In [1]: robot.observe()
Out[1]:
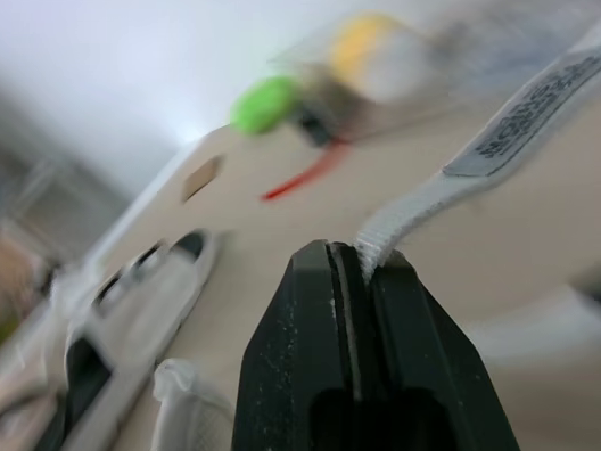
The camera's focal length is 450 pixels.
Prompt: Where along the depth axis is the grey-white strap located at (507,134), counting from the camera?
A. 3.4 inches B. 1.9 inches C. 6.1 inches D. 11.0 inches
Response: A.

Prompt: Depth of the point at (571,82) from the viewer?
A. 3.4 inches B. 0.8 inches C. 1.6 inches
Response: A.

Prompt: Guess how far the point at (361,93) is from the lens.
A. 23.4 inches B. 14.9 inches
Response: B.

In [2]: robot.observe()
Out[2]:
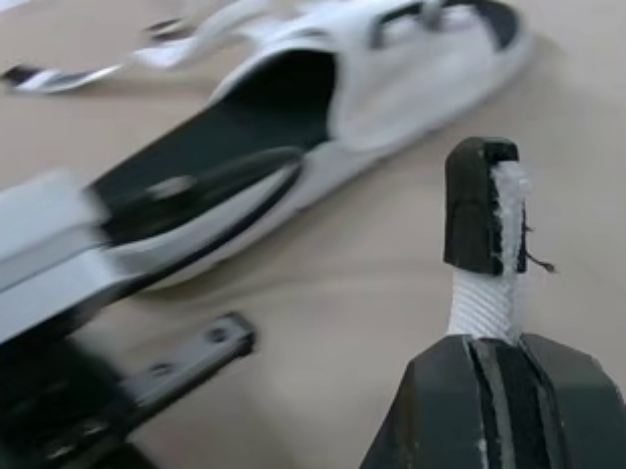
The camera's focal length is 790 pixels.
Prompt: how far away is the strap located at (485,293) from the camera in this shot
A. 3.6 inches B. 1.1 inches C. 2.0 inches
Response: A.

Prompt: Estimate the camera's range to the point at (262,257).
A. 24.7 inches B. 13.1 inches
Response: B.

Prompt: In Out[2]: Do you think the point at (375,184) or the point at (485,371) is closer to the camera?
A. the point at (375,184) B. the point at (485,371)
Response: B.

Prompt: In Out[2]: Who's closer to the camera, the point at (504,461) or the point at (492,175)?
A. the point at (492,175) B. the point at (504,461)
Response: B.

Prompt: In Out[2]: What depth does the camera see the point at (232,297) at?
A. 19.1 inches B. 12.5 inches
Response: B.

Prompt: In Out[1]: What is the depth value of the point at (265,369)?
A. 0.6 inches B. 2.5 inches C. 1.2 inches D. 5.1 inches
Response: B.

